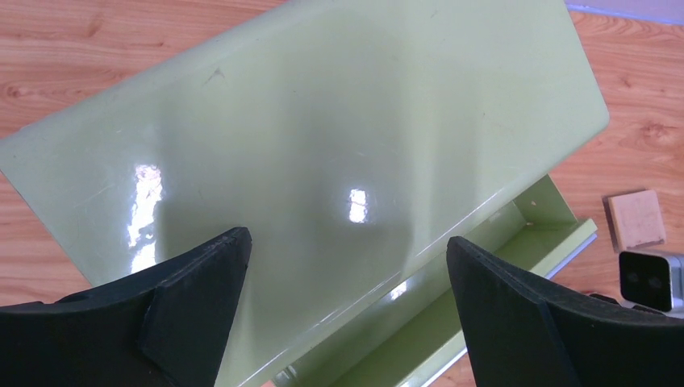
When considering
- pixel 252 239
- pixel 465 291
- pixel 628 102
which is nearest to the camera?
pixel 465 291

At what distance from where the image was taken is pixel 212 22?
1.137ft

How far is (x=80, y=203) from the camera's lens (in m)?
0.132

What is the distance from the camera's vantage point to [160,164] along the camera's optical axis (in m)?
0.140

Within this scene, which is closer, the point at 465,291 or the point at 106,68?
the point at 465,291

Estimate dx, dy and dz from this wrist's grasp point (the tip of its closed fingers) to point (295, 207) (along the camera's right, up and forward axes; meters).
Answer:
(-0.023, 0.014, 0.007)

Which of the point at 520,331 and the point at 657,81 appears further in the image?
the point at 657,81

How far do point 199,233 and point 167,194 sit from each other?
0.020 metres

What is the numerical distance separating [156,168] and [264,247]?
0.179 feet

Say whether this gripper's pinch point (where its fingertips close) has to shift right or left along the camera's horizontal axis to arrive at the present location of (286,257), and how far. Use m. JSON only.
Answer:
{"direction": "left", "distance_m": 0.027}

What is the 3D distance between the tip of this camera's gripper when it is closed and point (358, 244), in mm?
18

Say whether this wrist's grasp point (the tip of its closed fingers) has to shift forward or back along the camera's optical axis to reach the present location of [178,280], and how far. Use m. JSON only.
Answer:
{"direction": "back", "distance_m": 0.059}

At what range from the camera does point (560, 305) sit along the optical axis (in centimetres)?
7.6

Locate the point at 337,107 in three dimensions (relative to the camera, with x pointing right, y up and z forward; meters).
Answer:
(-0.005, 0.041, 0.160)

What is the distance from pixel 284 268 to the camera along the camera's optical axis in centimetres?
15.6

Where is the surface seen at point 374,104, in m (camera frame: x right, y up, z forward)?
(0.013, 0.044, 0.165)

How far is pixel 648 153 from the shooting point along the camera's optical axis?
0.435 meters

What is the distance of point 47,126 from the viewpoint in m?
0.129

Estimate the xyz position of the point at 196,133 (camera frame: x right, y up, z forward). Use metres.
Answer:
(-0.063, 0.026, 0.143)

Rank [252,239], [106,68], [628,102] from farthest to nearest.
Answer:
[628,102]
[106,68]
[252,239]

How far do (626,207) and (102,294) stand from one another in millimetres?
506

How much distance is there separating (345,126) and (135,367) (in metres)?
0.120

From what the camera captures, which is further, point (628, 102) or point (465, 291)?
point (628, 102)

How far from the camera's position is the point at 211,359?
0.113 metres

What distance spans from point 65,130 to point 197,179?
50mm

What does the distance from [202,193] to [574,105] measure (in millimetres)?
205

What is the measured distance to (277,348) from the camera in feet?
0.513
